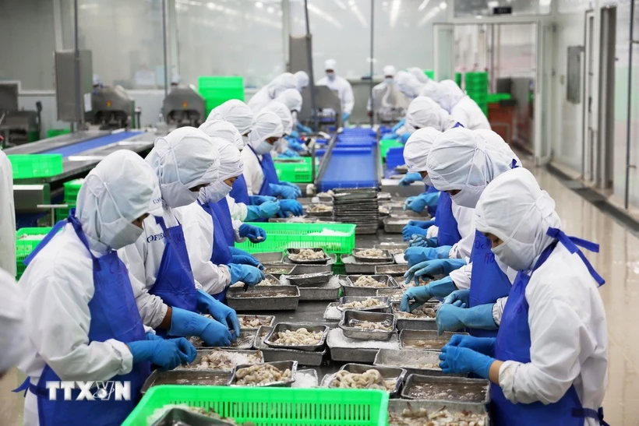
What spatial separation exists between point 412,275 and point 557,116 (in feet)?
36.7

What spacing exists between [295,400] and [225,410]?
0.21 meters

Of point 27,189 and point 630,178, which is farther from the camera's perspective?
point 630,178

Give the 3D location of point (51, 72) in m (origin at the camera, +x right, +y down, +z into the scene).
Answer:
(-5.23, -2.74, 15.26)

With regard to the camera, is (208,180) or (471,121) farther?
(471,121)

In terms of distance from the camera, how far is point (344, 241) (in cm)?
445

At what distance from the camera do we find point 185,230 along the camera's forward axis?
343cm

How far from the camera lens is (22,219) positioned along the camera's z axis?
6.15 m

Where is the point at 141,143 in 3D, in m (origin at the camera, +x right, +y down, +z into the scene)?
(-2.00, -0.78, 8.80)

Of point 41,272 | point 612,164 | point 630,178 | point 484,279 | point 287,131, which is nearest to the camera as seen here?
point 41,272

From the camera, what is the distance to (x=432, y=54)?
47.4 feet

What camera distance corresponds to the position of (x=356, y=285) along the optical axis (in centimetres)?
382

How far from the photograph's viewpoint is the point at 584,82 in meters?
11.9

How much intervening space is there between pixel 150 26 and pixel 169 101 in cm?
490

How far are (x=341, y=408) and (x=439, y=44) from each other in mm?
12418

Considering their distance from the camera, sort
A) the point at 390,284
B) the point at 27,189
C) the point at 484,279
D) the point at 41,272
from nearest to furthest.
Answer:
the point at 41,272 < the point at 484,279 < the point at 390,284 < the point at 27,189

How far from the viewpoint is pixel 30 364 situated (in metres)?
2.34

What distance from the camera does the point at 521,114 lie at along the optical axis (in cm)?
1802

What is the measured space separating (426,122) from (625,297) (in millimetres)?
2157

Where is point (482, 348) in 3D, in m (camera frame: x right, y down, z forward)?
(0.57, 0.47, 2.73)

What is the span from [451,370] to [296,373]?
54 cm

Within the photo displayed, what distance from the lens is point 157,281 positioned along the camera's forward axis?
119 inches

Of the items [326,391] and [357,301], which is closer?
[326,391]
